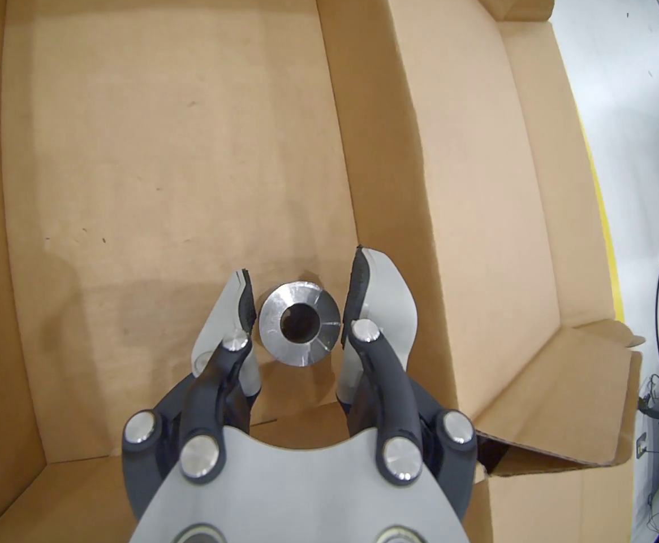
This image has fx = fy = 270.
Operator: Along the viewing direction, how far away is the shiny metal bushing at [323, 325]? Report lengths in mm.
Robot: 118 millimeters
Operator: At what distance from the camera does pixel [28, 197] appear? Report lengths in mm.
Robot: 130 millimeters
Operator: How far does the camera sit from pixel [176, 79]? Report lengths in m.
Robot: 0.155 meters
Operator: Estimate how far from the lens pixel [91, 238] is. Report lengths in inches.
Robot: 5.5 inches
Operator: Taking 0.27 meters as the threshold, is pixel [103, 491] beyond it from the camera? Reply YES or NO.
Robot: NO
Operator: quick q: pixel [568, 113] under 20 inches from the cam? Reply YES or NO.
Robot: YES
